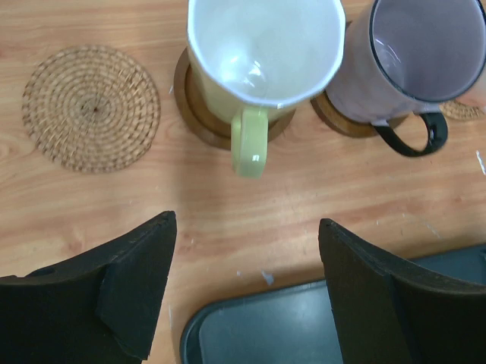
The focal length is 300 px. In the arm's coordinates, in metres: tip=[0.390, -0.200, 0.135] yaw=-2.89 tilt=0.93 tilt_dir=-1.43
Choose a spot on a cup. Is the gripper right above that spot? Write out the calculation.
Cup: at (415, 52)
Going straight down, the gripper lands at: (228, 211)
Offset right in the image ≈ 0.153 m
Offset up in the image ≈ 0.139 m
Image right, in the arm's axes = (cos(yaw), sin(yaw)) = (cos(-2.89), sin(-2.89)) = (-0.969, -0.249)
Image up, in the arm's axes = (-sin(yaw), cos(yaw)) = (0.249, -0.969)
Move = offset right · image right + offset up · image up = 0.153 · (-0.969, -0.249) + 0.139 · (0.249, -0.969) = (-0.114, -0.173) m
New position = tip + move = (0.390, -0.200) + (-0.114, -0.173) = (0.276, -0.373) m
Length of the move = √((-0.114)² + (-0.173)²) = 0.207 m
Lined up (within 0.02 m)? 0.207 ≥ 0.02, so no
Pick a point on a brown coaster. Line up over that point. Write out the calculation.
Brown coaster: at (92, 104)
Going straight down, the gripper lands at: (228, 211)
Offset right in the image ≈ -0.118 m
Offset up in the image ≈ 0.087 m
Image right, in the arm's axes = (cos(yaw), sin(yaw)) = (cos(-2.89), sin(-2.89)) = (-0.969, -0.249)
Image up, in the arm's axes = (-sin(yaw), cos(yaw)) = (0.249, -0.969)
Move = offset right · image right + offset up · image up = -0.118 · (-0.969, -0.249) + 0.087 · (0.249, -0.969) = (0.136, -0.055) m
New position = tip + move = (0.390, -0.200) + (0.136, -0.055) = (0.526, -0.255) m
Length of the move = √(0.136² + (-0.055)²) = 0.147 m
Already lined up (within 0.02 m)? 0.147 ≥ 0.02, so no
